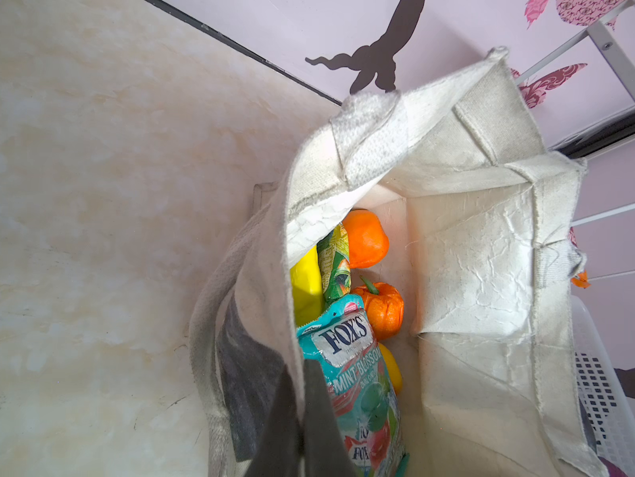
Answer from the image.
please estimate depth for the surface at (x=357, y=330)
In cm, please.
27.2 cm

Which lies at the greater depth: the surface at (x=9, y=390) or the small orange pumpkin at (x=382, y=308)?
The small orange pumpkin at (x=382, y=308)

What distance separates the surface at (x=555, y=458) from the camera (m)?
0.221 m

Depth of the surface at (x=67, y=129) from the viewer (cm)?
28.1 cm

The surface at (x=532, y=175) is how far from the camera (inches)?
8.9 in

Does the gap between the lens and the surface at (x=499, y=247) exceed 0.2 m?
Yep

